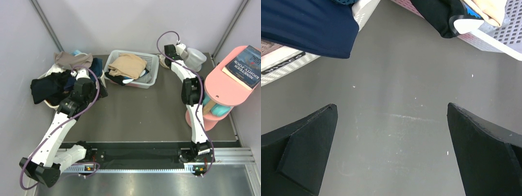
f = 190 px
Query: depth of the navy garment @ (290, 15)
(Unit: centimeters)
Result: 14.5 cm
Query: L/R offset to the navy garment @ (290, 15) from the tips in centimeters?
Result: 7.8 cm to the left
